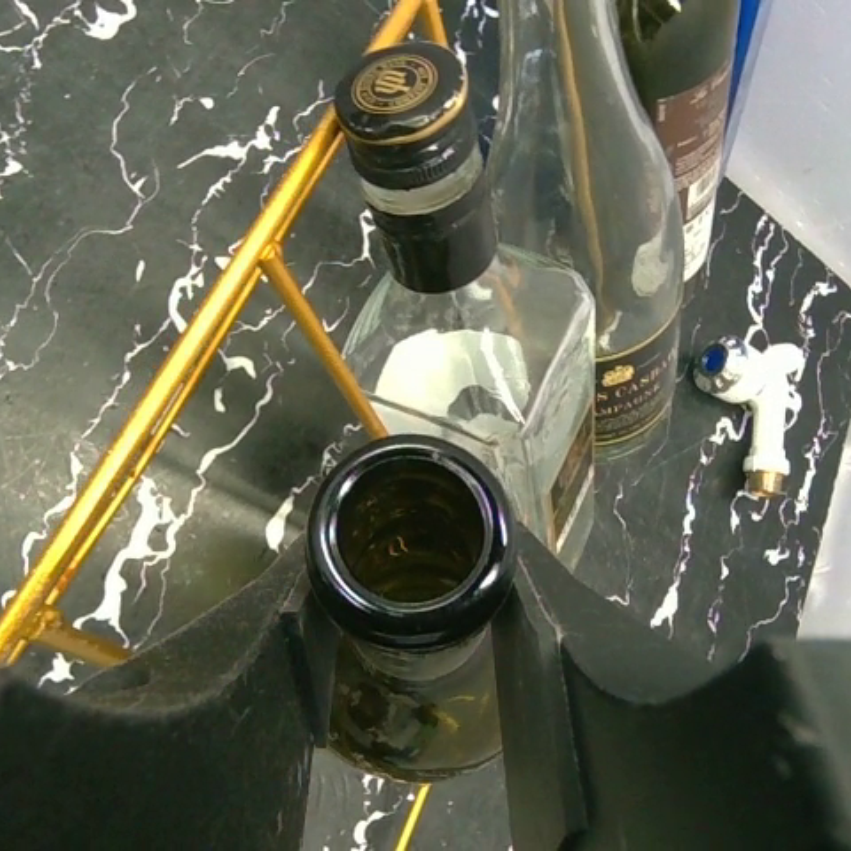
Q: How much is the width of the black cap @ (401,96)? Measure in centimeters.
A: ~2.6 cm
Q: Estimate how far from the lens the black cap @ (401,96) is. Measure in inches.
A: ~6.2 in
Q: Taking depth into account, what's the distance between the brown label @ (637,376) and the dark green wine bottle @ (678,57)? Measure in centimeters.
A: ~12.7 cm
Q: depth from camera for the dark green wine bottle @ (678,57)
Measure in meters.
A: ~0.296 m
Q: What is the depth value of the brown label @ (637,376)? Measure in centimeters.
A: ~33.3 cm
